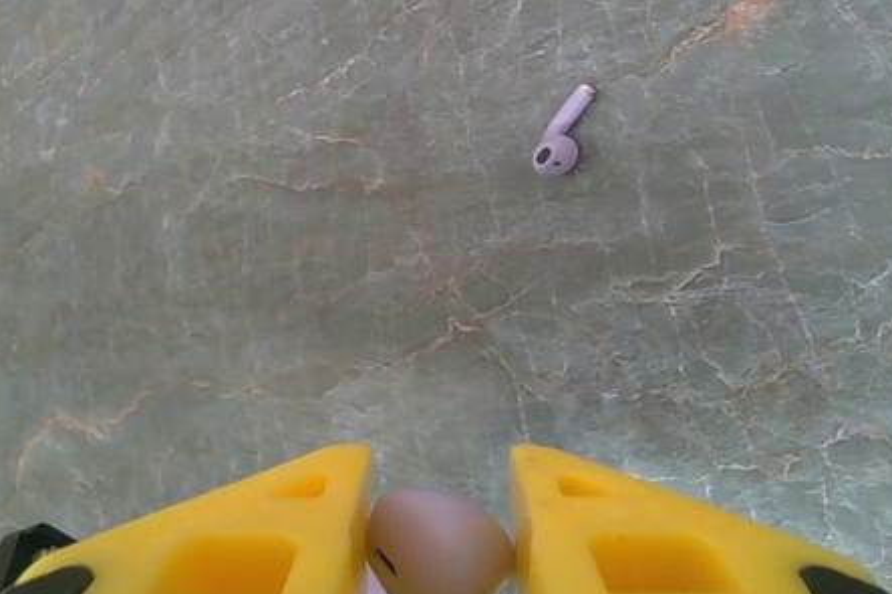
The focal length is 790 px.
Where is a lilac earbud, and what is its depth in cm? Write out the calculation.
Location: (558, 152)
Opposite edges: (546, 175), (590, 87)
Size in the image = sqrt((590 - 546)^2 + (175 - 87)^2) = 98 px
Actual size: about 3.3 cm
Depth = focal length * actual size / size in the image = 790 * 3.3 / 98 = 26.6 cm
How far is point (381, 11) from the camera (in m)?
0.323
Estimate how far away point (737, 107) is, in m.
0.235
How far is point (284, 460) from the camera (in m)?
0.357
